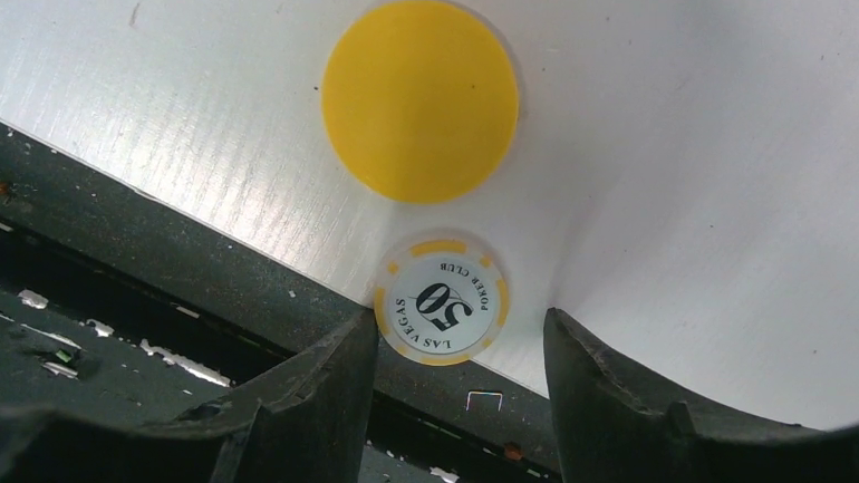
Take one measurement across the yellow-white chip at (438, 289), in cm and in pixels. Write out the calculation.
Real size: about 3.9 cm
Edge pixels: (429, 241), (454, 364)
Apparent size = sqrt((454 - 429)^2 + (364 - 241)^2) = 126 px
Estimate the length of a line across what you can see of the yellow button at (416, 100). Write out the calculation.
Real size: about 4.9 cm
Edge pixels: (322, 100), (518, 100)
Apparent size = 518 - 322 = 196 px
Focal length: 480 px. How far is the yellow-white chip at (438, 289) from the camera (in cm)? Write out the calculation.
Depth = focal length * real size / apparent size = 480 * 3.9 / 126 = 14.9 cm
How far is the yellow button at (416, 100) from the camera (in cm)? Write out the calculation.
Depth = focal length * real size / apparent size = 480 * 4.9 / 196 = 12.0 cm
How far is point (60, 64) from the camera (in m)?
0.116
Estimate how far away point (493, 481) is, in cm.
17.6
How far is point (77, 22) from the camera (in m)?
0.113
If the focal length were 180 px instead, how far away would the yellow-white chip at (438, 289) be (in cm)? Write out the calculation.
Depth = focal length * real size / apparent size = 180 * 3.9 / 126 = 5.6 cm
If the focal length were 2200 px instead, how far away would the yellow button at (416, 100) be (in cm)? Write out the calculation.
Depth = focal length * real size / apparent size = 2200 * 4.9 / 196 = 55.0 cm
